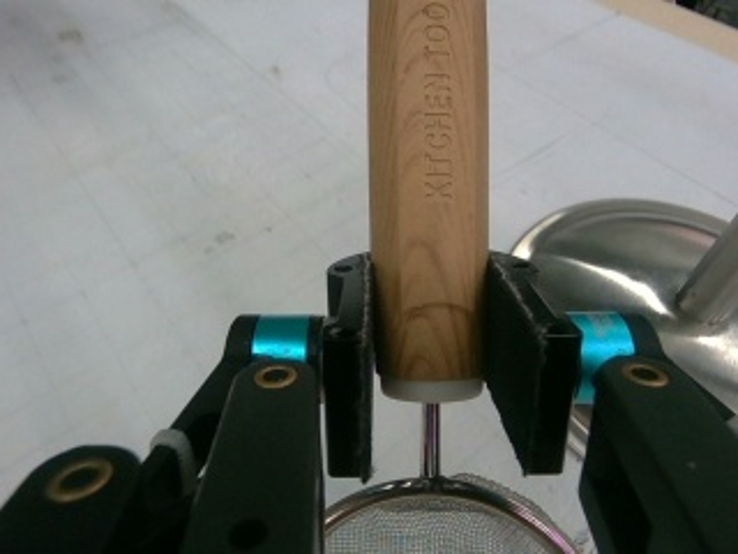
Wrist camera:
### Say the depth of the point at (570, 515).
6.3 in.

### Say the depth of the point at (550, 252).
8.7 in.

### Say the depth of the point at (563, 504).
6.4 in.

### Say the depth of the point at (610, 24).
14.0 in.

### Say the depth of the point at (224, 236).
9.3 in.

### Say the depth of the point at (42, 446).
6.9 in.

